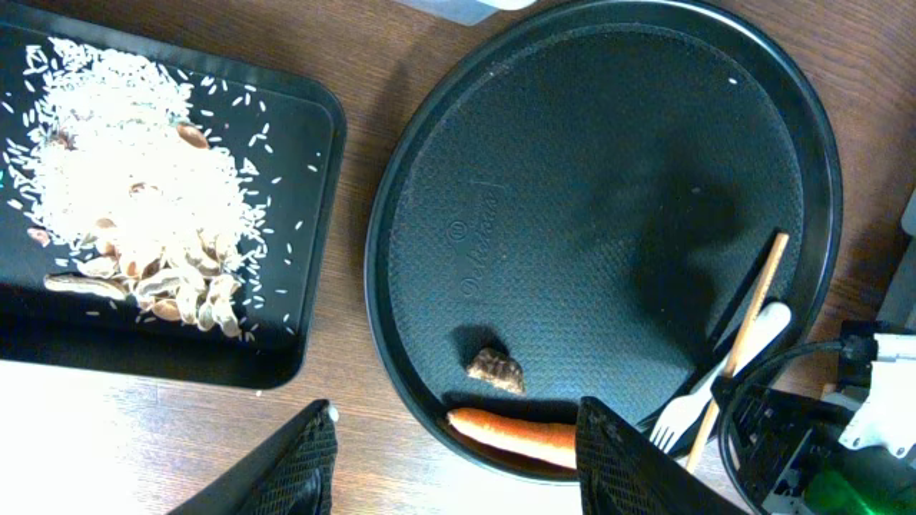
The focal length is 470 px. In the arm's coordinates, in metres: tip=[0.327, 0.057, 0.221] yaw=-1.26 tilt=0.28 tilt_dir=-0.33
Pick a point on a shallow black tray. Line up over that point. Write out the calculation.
Shallow black tray: at (616, 150)
Going straight down, the gripper lands at: (400, 231)
Error right in the picture: about 0.151 m
Error up in the picture: about 0.054 m
Picture right, in the arm's axes = (cos(yaw), sin(yaw)) = (cos(-1.26), sin(-1.26)) = (0.306, -0.952)
Picture up, in the arm's axes = (-sin(yaw), cos(yaw)) = (0.952, 0.306)
Move = error right * picture right + error up * picture up = 0.151 * (0.306, -0.952) + 0.054 * (0.952, 0.306) = (0.098, -0.127) m
Target = tip + move = (0.327, 0.057) + (0.098, -0.127) = (0.425, -0.070) m
Length of the move = sqrt(0.098^2 + (-0.127)^2) = 0.160 m
Lined up to begin with (within 0.02 m)? 0.160 >= 0.02, so no
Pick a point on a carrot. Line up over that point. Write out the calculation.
Carrot: at (538, 441)
Going straight down, the gripper lands at: (400, 231)
Error right in the picture: about 0.098 m
Error up in the picture: about -0.158 m
Picture right, in the arm's axes = (cos(yaw), sin(yaw)) = (cos(-1.26), sin(-1.26)) = (0.306, -0.952)
Picture up, in the arm's axes = (-sin(yaw), cos(yaw)) = (0.952, 0.306)
Move = error right * picture right + error up * picture up = 0.098 * (0.306, -0.952) + (-0.158) * (0.952, 0.306) = (-0.120, -0.142) m
Target = tip + move = (0.327, 0.057) + (-0.120, -0.142) = (0.207, -0.085) m
Length of the move = sqrt((-0.120)^2 + (-0.142)^2) = 0.186 m
Lined up to begin with (within 0.02 m)? 0.186 >= 0.02, so no
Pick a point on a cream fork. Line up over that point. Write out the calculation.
Cream fork: at (681, 412)
Going straight down, the gripper lands at: (400, 231)
Error right in the picture: about 0.231 m
Error up in the picture: about -0.159 m
Picture right, in the arm's axes = (cos(yaw), sin(yaw)) = (cos(-1.26), sin(-1.26)) = (0.306, -0.952)
Picture up, in the arm's axes = (-sin(yaw), cos(yaw)) = (0.952, 0.306)
Move = error right * picture right + error up * picture up = 0.231 * (0.306, -0.952) + (-0.159) * (0.952, 0.306) = (-0.081, -0.269) m
Target = tip + move = (0.327, 0.057) + (-0.081, -0.269) = (0.246, -0.212) m
Length of the move = sqrt((-0.081)^2 + (-0.269)^2) = 0.281 m
Lined up to begin with (within 0.02 m)? 0.281 >= 0.02, so no
